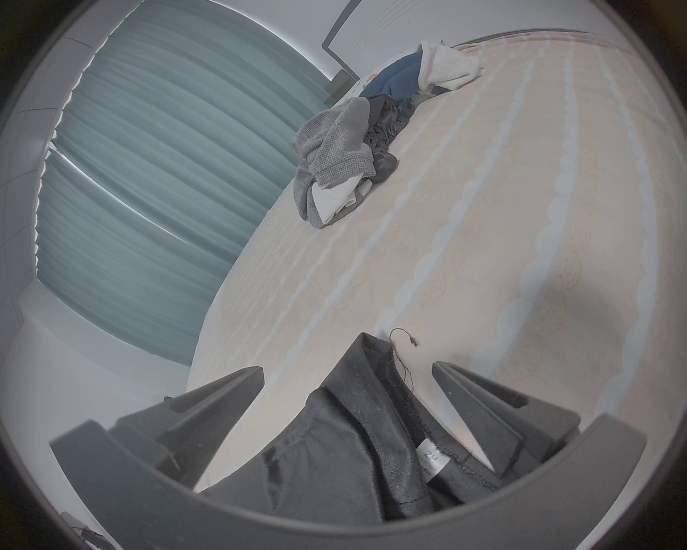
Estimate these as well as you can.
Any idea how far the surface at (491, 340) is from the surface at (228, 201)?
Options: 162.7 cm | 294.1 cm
162.7 cm
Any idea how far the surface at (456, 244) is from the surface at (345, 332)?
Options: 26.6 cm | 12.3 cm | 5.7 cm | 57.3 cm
12.3 cm
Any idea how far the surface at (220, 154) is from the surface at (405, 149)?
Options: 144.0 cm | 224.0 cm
144.0 cm
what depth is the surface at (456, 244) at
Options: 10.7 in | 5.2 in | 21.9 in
5.2 in
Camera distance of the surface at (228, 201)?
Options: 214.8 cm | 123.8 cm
123.8 cm
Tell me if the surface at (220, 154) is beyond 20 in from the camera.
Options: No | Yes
Yes
